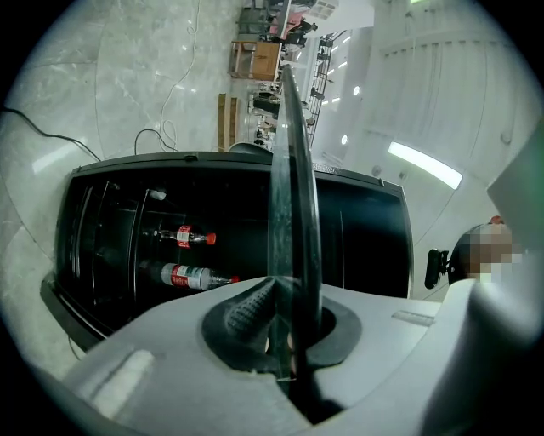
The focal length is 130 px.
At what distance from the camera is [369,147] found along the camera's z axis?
211.3 cm

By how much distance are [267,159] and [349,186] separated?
0.161 metres

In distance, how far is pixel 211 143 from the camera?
4.700ft

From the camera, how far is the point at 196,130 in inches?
40.03

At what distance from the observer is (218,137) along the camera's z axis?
1.619 metres

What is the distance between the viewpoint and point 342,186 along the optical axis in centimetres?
22.2

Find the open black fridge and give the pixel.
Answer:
(111, 231)

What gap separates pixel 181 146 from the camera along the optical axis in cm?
83.9

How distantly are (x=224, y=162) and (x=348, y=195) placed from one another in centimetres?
24.3

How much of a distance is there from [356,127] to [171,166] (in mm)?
3241

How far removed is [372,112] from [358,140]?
2.170 ft

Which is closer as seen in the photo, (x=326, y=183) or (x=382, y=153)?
(x=326, y=183)

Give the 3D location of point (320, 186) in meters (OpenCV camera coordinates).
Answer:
(0.086, -0.053, 0.224)

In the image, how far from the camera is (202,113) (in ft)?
3.394

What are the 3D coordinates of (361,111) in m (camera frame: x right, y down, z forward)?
(1.975, -2.317, 2.036)

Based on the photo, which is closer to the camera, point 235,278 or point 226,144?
point 235,278

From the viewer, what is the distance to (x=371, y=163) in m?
2.111

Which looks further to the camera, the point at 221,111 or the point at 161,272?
the point at 221,111
